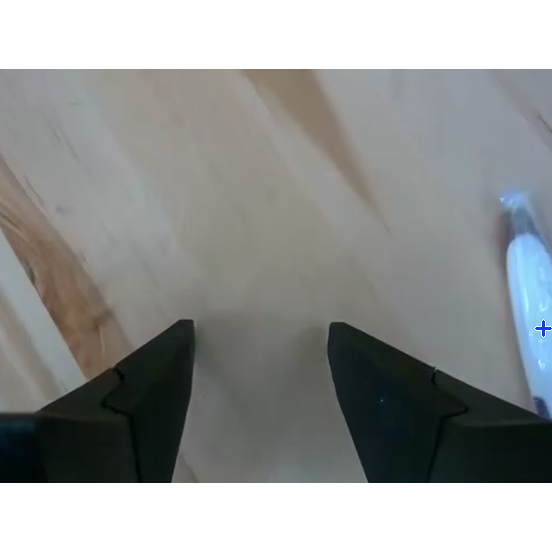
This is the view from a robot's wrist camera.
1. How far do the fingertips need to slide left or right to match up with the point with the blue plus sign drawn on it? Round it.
Right by 9 cm.
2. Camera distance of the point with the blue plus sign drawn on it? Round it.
12 cm.
